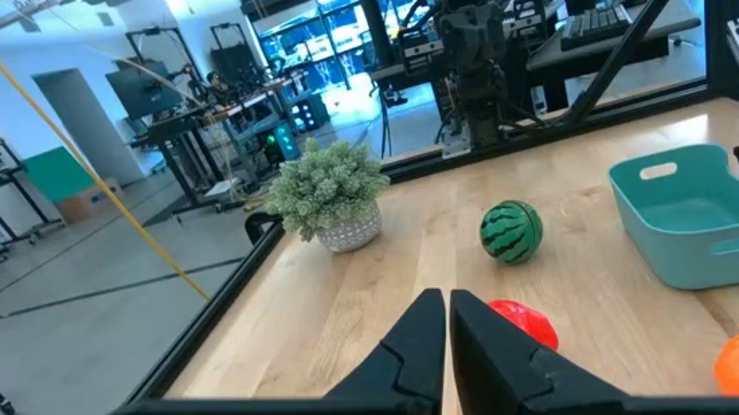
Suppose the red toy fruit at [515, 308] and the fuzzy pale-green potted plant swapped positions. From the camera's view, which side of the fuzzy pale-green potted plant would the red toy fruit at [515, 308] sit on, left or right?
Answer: Left.
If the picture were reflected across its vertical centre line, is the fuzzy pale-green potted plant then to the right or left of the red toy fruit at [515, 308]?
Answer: Right.
